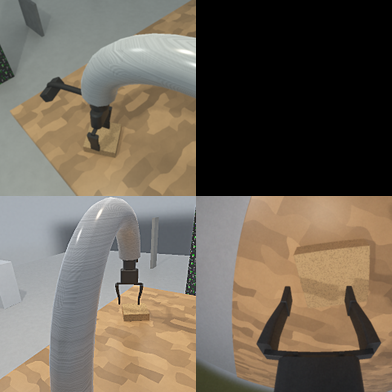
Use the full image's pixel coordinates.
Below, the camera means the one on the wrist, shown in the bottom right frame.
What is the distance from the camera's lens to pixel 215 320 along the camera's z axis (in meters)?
1.79

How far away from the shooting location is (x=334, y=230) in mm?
165

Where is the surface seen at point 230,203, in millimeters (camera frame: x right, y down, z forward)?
(-497, -633, 822)

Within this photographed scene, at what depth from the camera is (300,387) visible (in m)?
0.08

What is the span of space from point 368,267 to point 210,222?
1.24m

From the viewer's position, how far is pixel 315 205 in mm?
149

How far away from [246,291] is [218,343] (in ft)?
8.58

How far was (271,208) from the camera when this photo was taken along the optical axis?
0.523ft

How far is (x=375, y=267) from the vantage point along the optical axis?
0.19 meters

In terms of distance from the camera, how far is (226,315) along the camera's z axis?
1.64 meters

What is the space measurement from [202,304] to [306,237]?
1.91 metres

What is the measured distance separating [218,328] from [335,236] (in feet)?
7.21

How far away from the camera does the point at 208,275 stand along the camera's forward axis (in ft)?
4.21

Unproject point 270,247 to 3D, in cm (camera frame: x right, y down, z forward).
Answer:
(-3.5, -6.5, 19.6)
